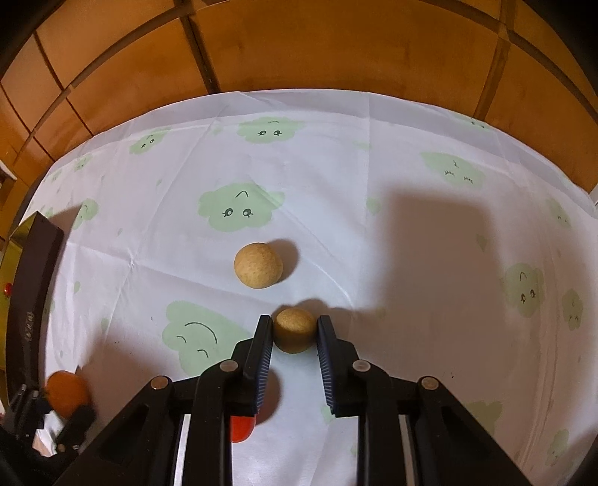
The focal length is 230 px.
How wide is the small tan round fruit at pixel [258, 265], so I know how far to open the claw? Measure in mm. Just the number.
25
Could you figure out which of the small tan round fruit at pixel [258, 265] and the red tomato at pixel [242, 425] is farther away?
small tan round fruit
